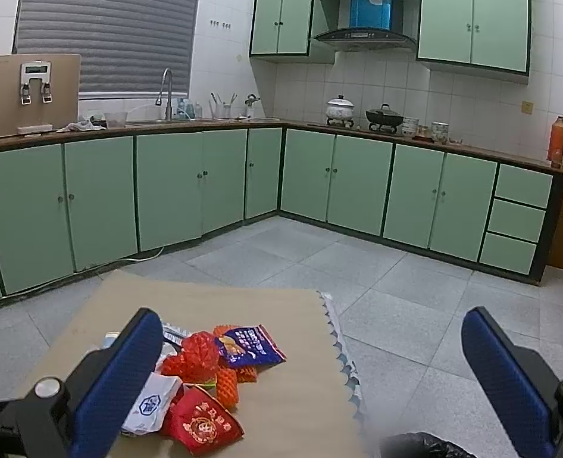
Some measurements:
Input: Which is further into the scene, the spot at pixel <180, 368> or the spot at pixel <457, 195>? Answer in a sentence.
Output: It would be the spot at pixel <457, 195>.
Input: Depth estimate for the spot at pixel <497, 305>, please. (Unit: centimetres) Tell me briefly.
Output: Approximately 176 centimetres.
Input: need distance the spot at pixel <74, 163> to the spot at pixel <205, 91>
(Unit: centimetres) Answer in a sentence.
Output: It's about 146 centimetres.
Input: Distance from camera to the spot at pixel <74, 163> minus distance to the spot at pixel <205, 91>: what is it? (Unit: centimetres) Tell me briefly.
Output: Around -117 centimetres, I think.
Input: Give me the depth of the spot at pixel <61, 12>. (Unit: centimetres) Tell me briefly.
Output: Close to 162 centimetres.
